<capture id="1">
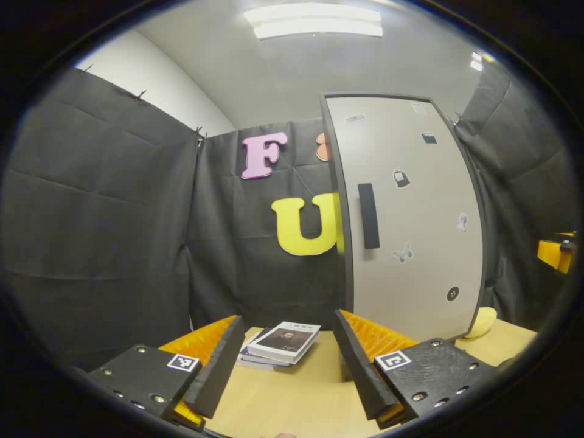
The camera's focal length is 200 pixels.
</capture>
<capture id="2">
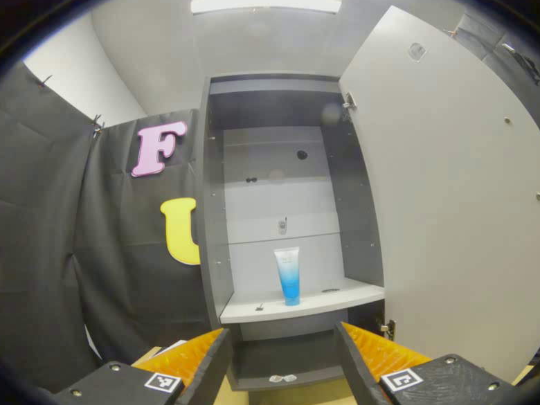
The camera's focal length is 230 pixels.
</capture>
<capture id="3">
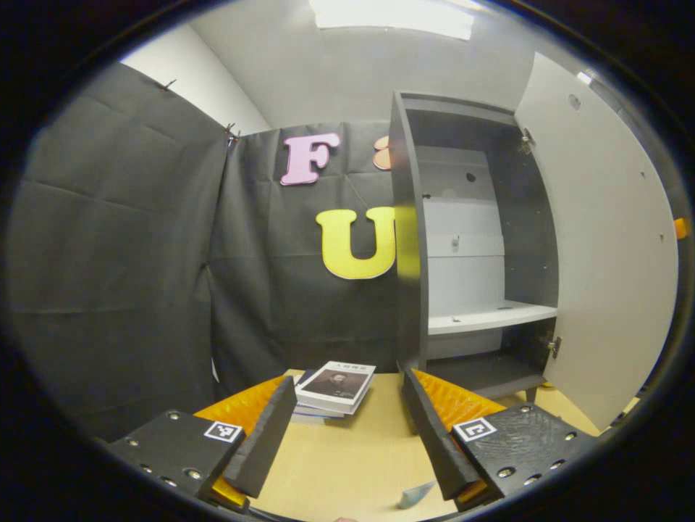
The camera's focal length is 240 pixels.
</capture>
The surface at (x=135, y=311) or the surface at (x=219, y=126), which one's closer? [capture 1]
The surface at (x=135, y=311) sits closer.

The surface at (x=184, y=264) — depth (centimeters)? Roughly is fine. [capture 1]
It's roughly 91 cm from the lens.

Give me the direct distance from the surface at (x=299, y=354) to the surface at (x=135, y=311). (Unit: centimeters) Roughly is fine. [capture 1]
approx 72 cm

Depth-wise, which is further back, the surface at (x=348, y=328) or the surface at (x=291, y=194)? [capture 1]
I'd go with the surface at (x=291, y=194).

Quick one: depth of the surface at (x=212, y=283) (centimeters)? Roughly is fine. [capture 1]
It's about 94 cm away.

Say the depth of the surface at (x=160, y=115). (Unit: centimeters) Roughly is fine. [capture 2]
It's about 110 cm away.

